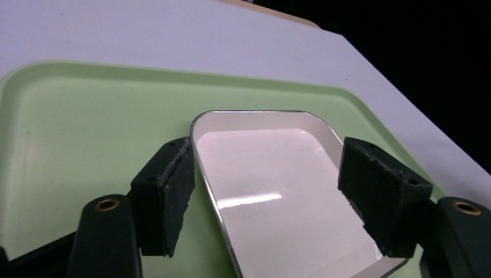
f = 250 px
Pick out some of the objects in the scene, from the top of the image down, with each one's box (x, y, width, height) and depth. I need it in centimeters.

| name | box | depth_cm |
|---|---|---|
| green plastic tray | [0, 61, 432, 216] | 16.3 |
| white metal tray | [191, 111, 214, 167] | 20.9 |

